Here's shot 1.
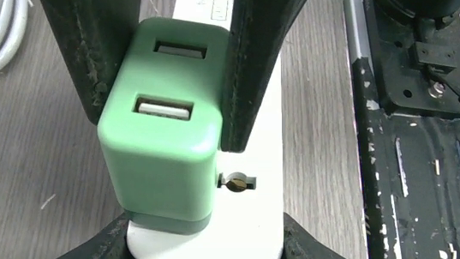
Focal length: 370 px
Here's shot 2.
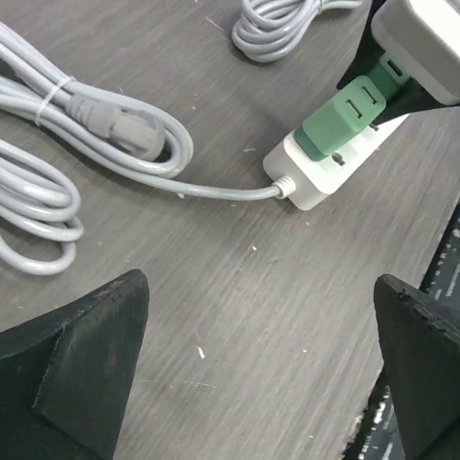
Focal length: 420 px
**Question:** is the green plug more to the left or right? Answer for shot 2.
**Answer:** right

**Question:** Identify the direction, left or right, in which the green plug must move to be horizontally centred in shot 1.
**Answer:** right

